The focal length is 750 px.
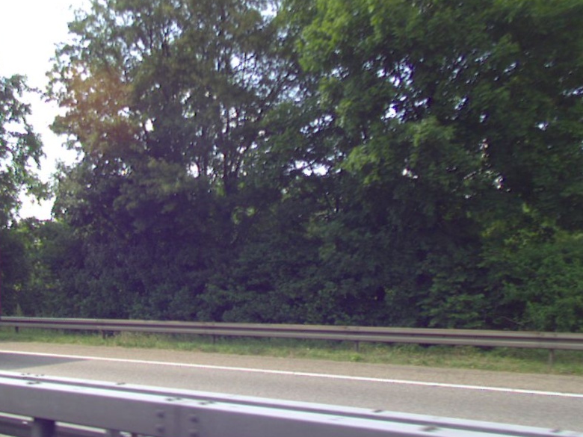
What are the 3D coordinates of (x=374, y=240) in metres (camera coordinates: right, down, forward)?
(2.00, 0.56, 19.80)

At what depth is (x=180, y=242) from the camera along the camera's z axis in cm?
2388

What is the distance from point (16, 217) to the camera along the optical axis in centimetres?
1744

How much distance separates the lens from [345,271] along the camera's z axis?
21062 mm

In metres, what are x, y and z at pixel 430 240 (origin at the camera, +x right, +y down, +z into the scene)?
(3.33, 0.58, 19.60)

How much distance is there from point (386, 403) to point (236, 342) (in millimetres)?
10942

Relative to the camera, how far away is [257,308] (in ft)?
70.5

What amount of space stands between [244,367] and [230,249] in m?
8.80

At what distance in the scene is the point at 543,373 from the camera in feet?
49.9

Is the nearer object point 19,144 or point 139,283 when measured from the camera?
point 139,283

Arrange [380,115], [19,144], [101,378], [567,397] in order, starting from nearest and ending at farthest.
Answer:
[567,397], [101,378], [380,115], [19,144]

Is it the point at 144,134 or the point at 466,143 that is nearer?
the point at 466,143

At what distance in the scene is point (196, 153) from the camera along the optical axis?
2215 cm

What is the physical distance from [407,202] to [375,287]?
231 cm

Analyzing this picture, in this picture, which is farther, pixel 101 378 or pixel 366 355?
pixel 366 355

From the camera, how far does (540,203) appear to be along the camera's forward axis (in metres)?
18.5

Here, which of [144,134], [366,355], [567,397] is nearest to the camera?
[567,397]

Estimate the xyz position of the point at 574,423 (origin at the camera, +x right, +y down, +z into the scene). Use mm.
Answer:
(3427, 2500, 10068)

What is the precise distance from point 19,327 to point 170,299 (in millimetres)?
6541

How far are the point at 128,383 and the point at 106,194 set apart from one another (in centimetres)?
1031

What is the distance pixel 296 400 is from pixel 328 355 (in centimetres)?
618

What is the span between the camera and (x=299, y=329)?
1821 cm

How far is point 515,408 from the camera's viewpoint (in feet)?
36.6
